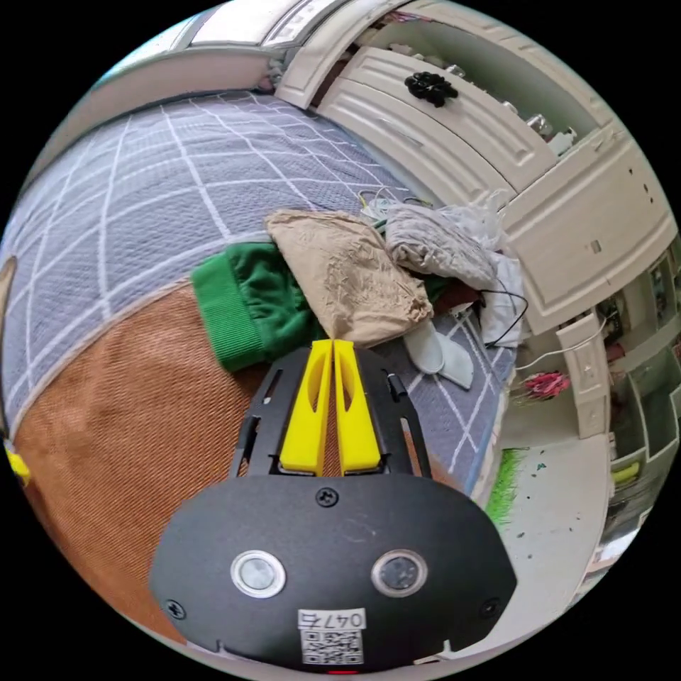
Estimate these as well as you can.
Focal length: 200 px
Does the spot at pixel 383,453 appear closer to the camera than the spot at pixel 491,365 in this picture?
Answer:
yes
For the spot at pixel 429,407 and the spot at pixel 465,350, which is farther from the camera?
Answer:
spot at pixel 465,350
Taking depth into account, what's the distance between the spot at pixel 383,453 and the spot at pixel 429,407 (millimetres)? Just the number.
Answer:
271
